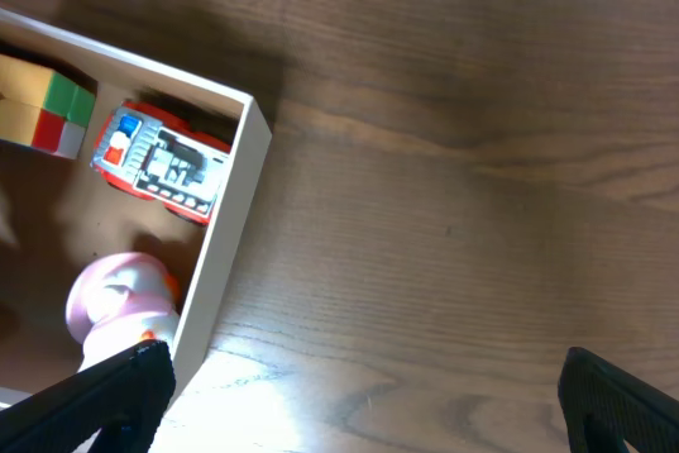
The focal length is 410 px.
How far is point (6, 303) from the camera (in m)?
0.291
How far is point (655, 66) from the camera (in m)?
0.347
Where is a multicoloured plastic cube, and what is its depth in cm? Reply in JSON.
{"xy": [25, 106], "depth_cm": 24.4}
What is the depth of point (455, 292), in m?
0.331
